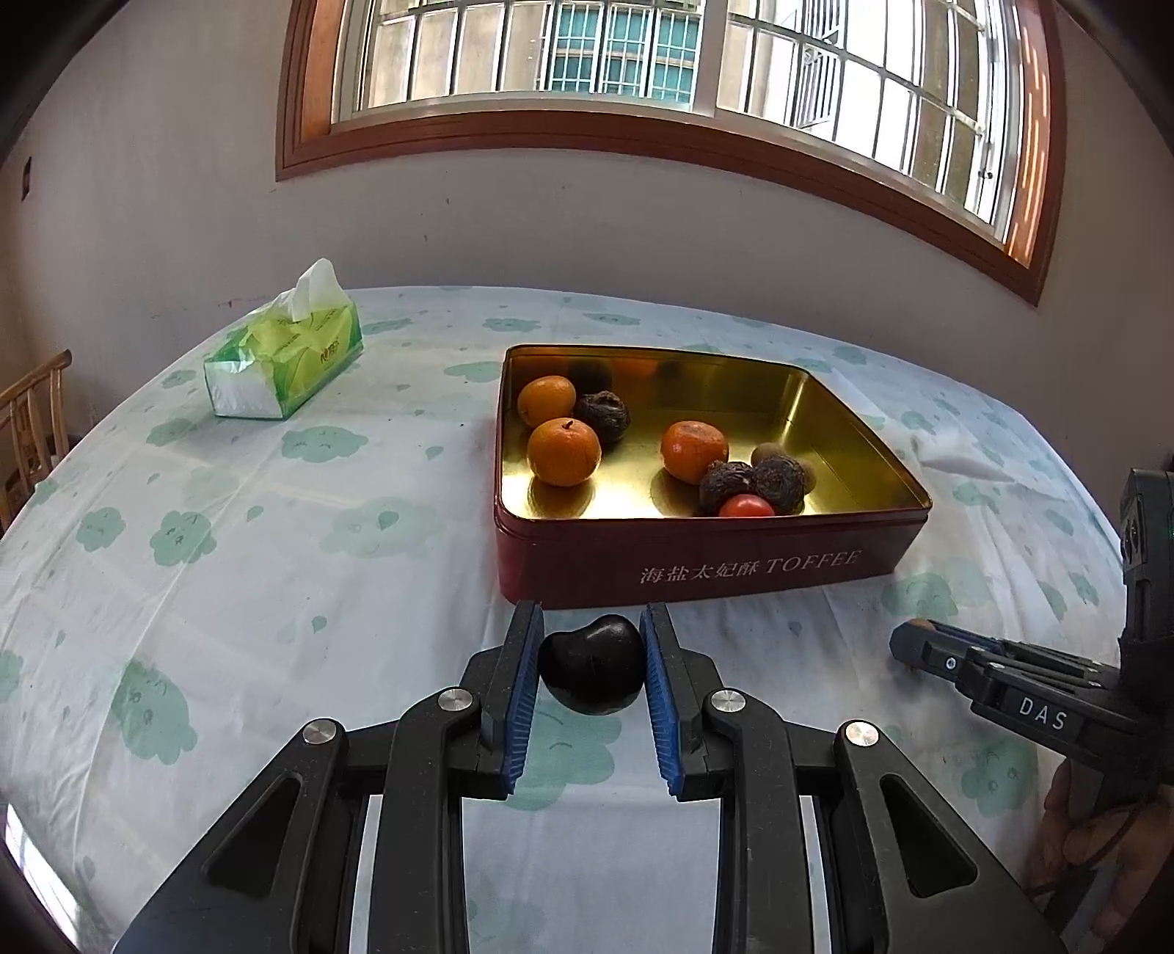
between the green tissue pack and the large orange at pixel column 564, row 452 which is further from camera the green tissue pack
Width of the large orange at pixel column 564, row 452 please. 4.0 centimeters
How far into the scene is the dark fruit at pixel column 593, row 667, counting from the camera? 10.7 centimeters
